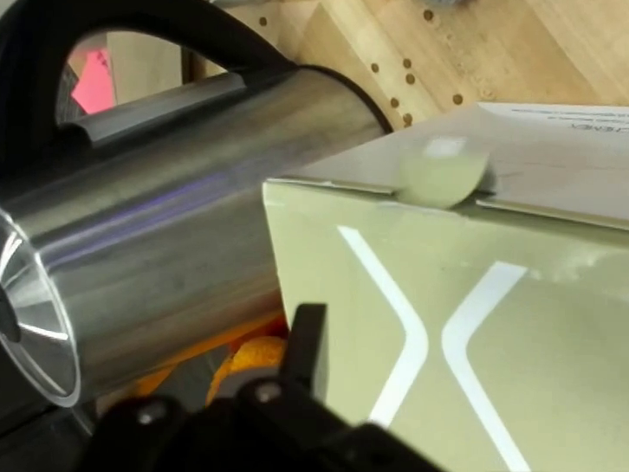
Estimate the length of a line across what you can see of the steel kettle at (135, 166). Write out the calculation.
True size ≈ 22.7 cm
Endpoints: (16, 364), (227, 15)
Apparent size = √((227 − 16)² + (364 − 15)²) = 408 px
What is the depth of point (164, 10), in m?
0.350
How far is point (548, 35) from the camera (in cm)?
31.5
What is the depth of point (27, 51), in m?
0.295
